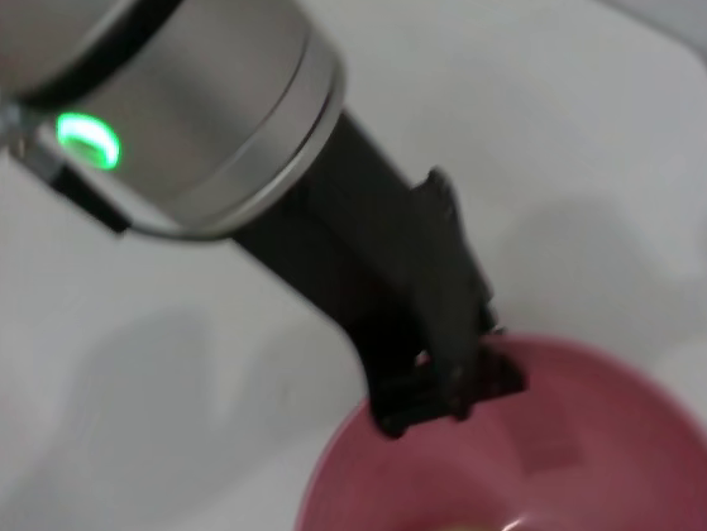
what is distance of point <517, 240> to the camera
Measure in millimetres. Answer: ~430 mm.
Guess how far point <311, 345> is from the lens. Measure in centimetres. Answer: ~42.8 cm.
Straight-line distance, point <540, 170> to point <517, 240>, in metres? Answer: ~0.051 m.
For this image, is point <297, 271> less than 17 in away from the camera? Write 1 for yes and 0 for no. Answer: 1
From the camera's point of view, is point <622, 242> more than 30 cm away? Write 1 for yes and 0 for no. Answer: 1
